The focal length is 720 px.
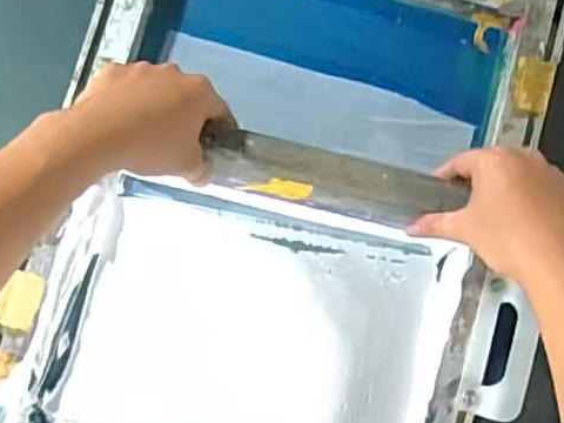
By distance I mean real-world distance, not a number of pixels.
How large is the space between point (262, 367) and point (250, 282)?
2.91 inches

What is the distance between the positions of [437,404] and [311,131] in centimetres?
26.2

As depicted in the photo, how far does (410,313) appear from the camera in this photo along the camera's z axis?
0.624 metres

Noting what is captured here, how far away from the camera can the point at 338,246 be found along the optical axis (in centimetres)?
63.2

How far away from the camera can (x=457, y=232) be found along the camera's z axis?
0.500m

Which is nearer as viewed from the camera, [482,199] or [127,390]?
[482,199]

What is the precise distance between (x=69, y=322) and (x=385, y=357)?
0.269 meters

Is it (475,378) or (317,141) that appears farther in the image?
(317,141)

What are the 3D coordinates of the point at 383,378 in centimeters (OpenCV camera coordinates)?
(8.6, 14.3, 60.9)

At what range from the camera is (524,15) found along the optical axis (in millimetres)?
665

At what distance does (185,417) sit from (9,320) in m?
0.165

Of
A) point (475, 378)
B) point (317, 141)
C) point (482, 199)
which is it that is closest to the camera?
point (482, 199)

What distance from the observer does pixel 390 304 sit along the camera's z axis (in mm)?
625

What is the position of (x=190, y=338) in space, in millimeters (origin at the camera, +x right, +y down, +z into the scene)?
(-79, 111, 621)

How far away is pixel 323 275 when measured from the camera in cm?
62.5

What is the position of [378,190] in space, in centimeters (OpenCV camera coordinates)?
(7.0, -1.4, 52.6)

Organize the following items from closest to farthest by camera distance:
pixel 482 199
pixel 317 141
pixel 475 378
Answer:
pixel 482 199 < pixel 475 378 < pixel 317 141

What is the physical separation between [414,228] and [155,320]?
0.236 m

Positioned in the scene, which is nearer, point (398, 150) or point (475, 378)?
point (475, 378)

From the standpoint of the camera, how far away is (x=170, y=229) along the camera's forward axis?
62.4cm

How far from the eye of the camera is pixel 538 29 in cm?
66.4

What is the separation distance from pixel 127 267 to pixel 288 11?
0.273m

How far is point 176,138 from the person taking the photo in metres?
0.475
